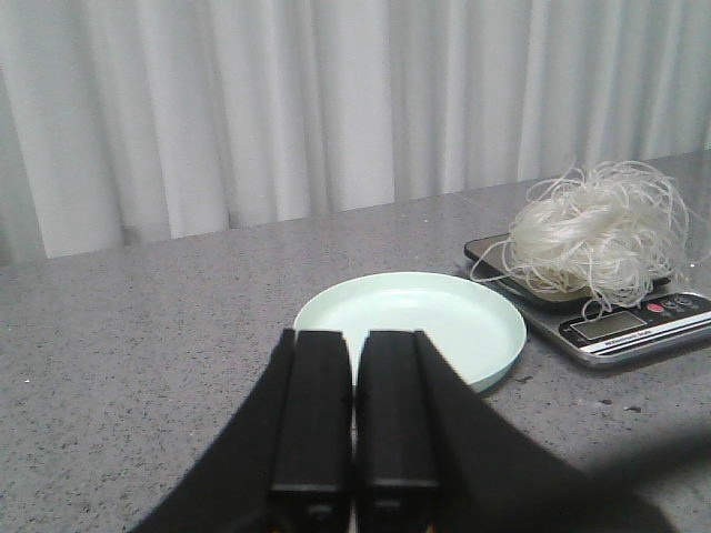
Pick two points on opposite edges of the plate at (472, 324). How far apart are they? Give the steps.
True span ≈ 18.2 cm
Opposite edges: (294, 322), (524, 336)
Span in the image = √((524 - 294)² + (336 - 322)²) = 230 px
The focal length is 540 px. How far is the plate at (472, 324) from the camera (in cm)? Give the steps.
Distance from the camera = focal length · true span / span in the image = 540 · 18.2 / 230 = 42.7 cm
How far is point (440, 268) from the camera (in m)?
0.581
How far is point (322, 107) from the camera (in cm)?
77.0
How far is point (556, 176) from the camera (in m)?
0.905
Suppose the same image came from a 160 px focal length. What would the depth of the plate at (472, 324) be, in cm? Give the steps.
Distance from the camera = focal length · true span / span in the image = 160 · 18.2 / 230 = 12.7 cm
